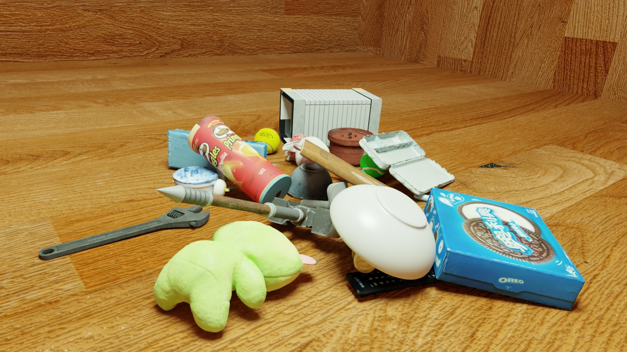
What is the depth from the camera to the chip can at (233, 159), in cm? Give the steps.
Edge pixels: (194, 124), (283, 198)
Physical size across the line of sight ≈ 22.8 cm
Apparent size = √((283 - 194)² + (198 - 124)²) = 116 px
Focal length ≈ 450 px
Depth = focal length · physical size / apparent size = 450 · 22.8 / 116 = 88.4 cm
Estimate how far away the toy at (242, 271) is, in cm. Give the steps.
Edge pixels: (162, 309), (283, 234)
Physical size across the line of sight ≈ 19.4 cm
Apparent size = √((283 - 162)² + (309 - 234)²) = 142 px
Depth = focal length · physical size / apparent size = 450 · 19.4 / 142 = 61.5 cm
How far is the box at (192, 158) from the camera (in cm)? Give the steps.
Edge pixels: (167, 148), (266, 150)
Physical size across the line of sight ≈ 22.8 cm
Apparent size = √((266 - 167)² + (150 - 148)²) = 99 px
Depth = focal length · physical size / apparent size = 450 · 22.8 / 99 = 103.6 cm
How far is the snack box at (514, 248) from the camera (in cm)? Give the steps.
Edge pixels: (435, 244), (584, 280)
Physical size across the line of sight ≈ 25.2 cm
Apparent size = √((584 - 435)² + (280 - 244)²) = 153 px
Depth = focal length · physical size / apparent size = 450 · 25.2 / 153 = 74.1 cm
